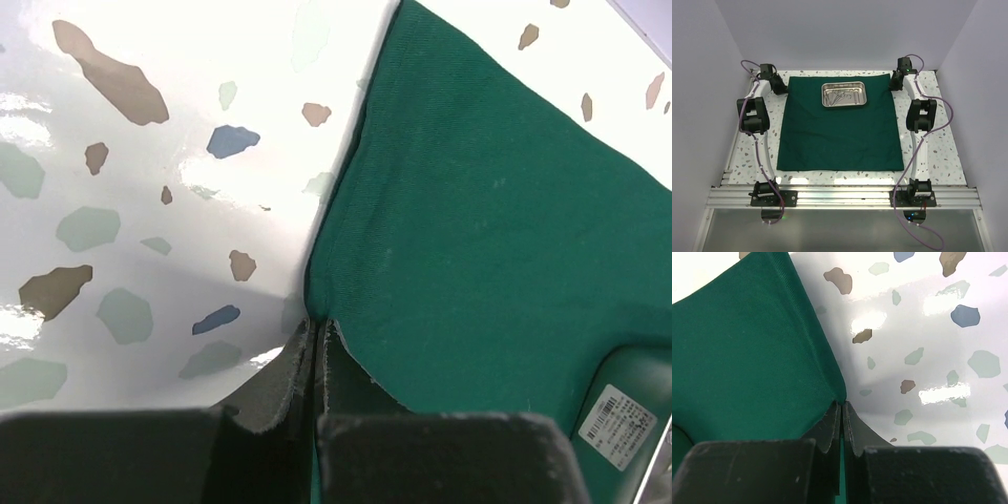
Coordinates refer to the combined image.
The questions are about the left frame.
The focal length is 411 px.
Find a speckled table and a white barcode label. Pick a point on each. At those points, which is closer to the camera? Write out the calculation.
Speckled table: at (158, 158), depth ~ 11.6 cm
White barcode label: at (618, 416), depth ~ 24.2 cm
Comparison: 11.6 < 24.2
Closer: speckled table
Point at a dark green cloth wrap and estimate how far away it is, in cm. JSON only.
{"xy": [473, 233], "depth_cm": 17.5}
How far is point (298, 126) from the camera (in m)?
0.133
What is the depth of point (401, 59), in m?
0.141
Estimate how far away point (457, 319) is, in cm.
18.5
